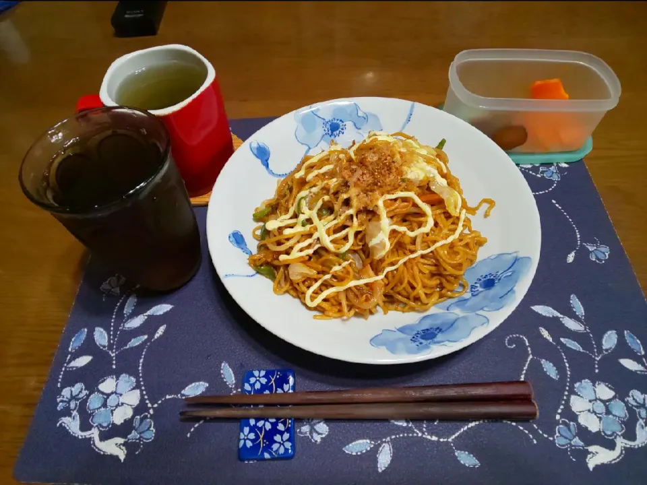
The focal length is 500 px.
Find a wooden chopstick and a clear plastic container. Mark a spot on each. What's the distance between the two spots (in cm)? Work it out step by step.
Wooden chopstick: pixel (379, 410), depth ~ 29.8 cm
Clear plastic container: pixel (511, 102), depth ~ 41.0 cm
Gap in the image plane ~ 24.9 cm
Depth gap = 41.0 - 29.8 = 11.2 cm
Distance = sqrt(gap in the image plane**2 + depth gap**2) = sqrt(24.9**2 + 11.2**2) = 27.3 cm
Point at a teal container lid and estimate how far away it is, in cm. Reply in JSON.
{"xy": [550, 155], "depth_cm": 43.5}
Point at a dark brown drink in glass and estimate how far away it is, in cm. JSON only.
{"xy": [118, 194], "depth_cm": 30.7}
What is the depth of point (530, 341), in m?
0.334
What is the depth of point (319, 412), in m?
0.300
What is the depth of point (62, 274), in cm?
38.9
